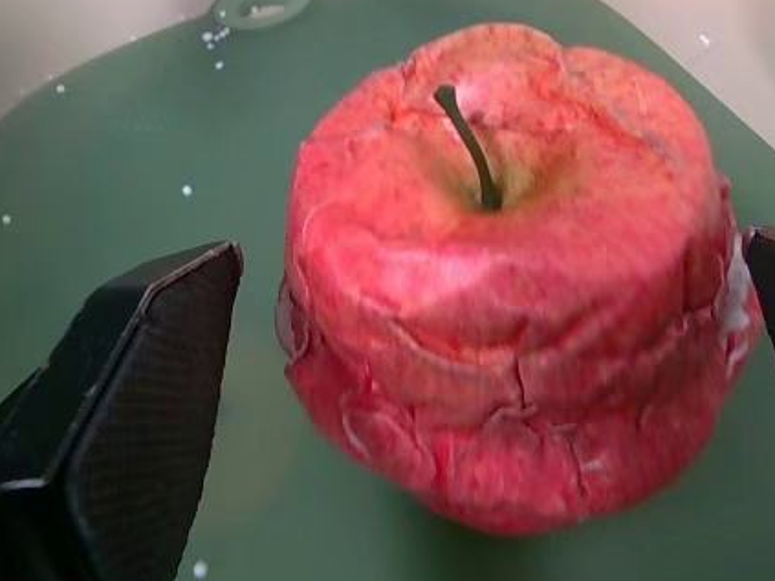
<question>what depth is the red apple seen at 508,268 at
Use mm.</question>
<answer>87 mm.</answer>
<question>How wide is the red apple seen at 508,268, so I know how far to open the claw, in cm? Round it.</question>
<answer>7 cm.</answer>
